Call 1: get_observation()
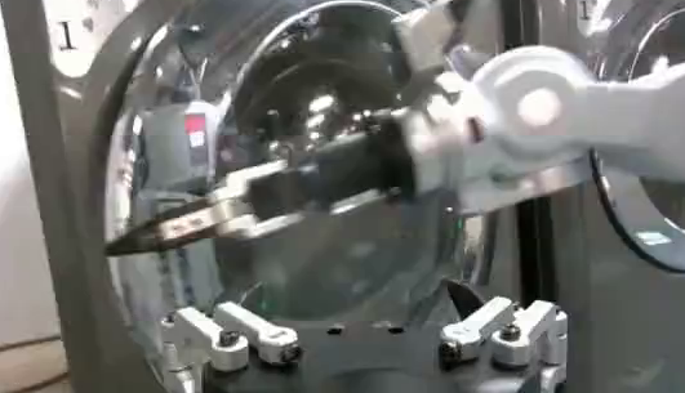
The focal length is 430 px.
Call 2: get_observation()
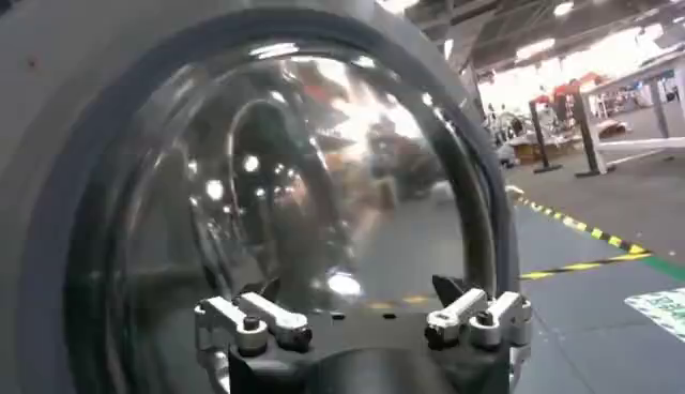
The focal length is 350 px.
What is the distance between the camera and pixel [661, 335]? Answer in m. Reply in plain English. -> By my estimate, pixel [661, 335] is 0.987 m from the camera.
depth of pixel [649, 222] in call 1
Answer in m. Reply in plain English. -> The range from the camera to pixel [649, 222] in call 1 is 0.766 m.
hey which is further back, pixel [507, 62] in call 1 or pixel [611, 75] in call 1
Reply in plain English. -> Of the pair pixel [507, 62] in call 1 and pixel [611, 75] in call 1, the one farther out is pixel [611, 75] in call 1.
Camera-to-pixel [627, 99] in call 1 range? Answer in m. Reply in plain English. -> The camera sees pixel [627, 99] in call 1 at a depth of 0.268 m.
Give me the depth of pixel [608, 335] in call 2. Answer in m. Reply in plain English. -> The z-distance from the camera to pixel [608, 335] in call 2 is 1.054 m.
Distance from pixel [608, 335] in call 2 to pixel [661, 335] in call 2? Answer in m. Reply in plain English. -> The real-world distance between pixel [661, 335] in call 2 and pixel [608, 335] in call 2 is approximately 0.118 m.
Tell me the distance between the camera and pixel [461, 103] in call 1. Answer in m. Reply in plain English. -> The depth at pixel [461, 103] in call 1 is 0.279 m.
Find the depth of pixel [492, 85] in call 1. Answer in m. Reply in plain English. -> The distance between the lens and pixel [492, 85] in call 1 is 0.281 m.
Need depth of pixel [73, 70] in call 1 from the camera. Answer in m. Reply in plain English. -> The z-distance from the camera to pixel [73, 70] in call 1 is 0.479 m.
